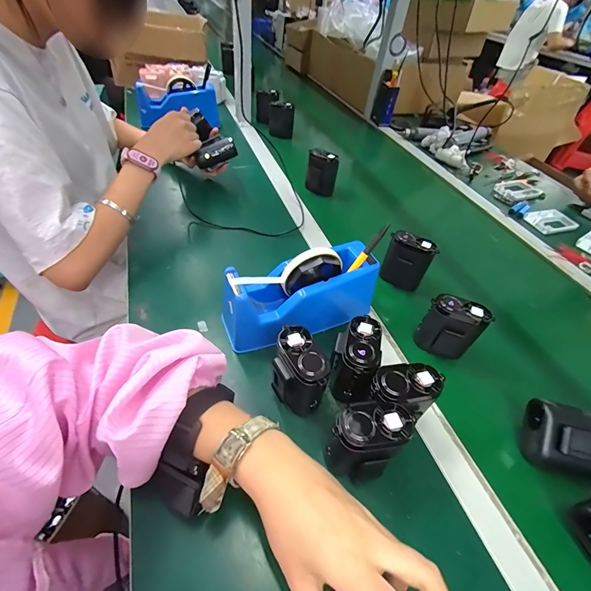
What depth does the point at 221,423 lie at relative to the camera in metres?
0.27

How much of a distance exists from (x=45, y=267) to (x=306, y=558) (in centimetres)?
43.1

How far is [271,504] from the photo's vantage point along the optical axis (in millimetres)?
223

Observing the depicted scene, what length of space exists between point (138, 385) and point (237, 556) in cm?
17.4

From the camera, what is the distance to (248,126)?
95.9cm

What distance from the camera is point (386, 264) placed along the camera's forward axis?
1.701ft

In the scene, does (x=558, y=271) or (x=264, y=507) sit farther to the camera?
(x=558, y=271)

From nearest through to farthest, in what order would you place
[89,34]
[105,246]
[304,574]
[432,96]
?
[304,574] < [105,246] < [89,34] < [432,96]

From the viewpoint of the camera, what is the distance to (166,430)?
0.25 meters

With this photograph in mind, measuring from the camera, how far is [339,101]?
1.52 m

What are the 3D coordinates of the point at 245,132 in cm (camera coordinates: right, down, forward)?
(-15.0, -48.6, 95.3)

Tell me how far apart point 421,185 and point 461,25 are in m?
0.48

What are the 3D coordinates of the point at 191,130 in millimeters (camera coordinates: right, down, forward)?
(-184, -292, 567)

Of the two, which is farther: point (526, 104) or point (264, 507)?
point (526, 104)

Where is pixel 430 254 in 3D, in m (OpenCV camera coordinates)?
(0.204, -0.062, 0.485)

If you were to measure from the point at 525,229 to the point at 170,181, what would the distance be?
2.455 ft

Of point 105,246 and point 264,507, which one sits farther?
point 105,246

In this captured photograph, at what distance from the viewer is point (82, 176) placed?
516mm

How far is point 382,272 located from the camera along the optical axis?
21.13 inches

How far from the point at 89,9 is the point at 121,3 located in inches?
1.82

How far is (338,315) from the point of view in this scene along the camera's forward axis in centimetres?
43.8

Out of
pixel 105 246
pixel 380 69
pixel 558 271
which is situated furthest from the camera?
pixel 380 69

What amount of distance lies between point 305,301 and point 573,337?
1.907 feet
